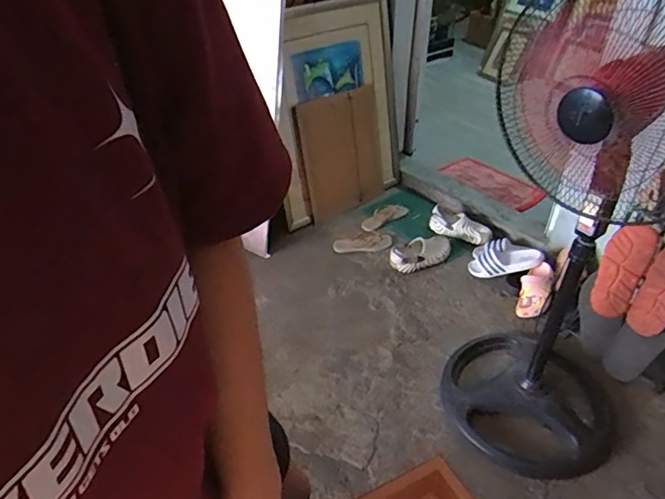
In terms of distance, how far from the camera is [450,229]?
82.71 inches

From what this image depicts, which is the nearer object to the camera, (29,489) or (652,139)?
(29,489)

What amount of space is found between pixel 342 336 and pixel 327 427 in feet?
1.18

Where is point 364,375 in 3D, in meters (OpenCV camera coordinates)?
(0.099, 0.382, 1.557)

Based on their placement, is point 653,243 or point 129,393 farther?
point 653,243

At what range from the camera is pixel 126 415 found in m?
0.26

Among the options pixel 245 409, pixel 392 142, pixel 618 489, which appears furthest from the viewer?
pixel 392 142

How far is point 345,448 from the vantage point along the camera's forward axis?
1.39 m

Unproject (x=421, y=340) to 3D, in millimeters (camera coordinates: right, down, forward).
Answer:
(291, 299, 1682)

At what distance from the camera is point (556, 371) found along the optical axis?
5.066ft

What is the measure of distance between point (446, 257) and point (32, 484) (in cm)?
190.4

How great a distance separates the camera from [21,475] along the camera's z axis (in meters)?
0.21

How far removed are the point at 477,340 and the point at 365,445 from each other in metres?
0.52

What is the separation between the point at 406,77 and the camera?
234.1 cm

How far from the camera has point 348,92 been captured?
2.12m

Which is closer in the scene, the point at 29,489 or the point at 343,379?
the point at 29,489

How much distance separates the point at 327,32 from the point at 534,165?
51.44 inches

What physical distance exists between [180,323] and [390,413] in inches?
51.25

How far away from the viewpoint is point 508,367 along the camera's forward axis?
1.58 metres

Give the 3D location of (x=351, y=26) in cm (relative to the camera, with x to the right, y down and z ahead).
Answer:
(7.7, -88.8, 204.4)

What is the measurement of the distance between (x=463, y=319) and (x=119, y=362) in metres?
1.62

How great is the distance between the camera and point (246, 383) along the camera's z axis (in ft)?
1.25

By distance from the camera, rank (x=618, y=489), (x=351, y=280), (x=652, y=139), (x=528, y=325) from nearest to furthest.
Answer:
(x=652, y=139), (x=618, y=489), (x=528, y=325), (x=351, y=280)
